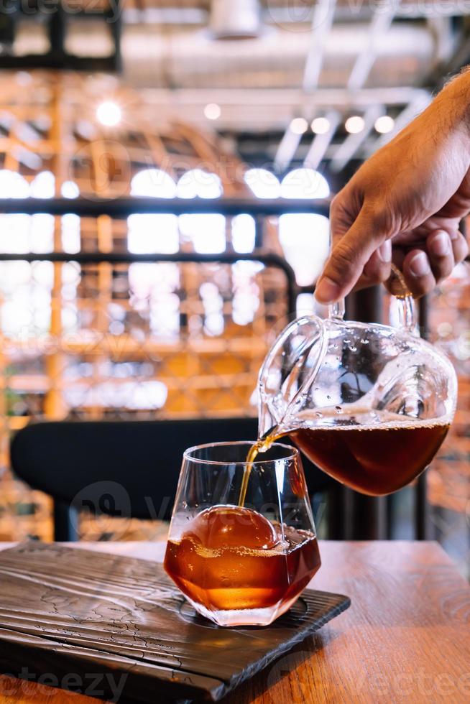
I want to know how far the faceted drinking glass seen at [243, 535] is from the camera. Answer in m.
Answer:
I'd estimate 0.570 meters.
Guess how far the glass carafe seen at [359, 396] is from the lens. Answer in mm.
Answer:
About 636 millimeters.
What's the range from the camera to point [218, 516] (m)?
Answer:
I'd estimate 0.576 meters.
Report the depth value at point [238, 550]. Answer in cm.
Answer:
It's roughly 56.8 centimeters from the lens.
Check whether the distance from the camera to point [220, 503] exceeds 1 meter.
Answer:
No.
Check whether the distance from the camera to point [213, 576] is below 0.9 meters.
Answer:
Yes.
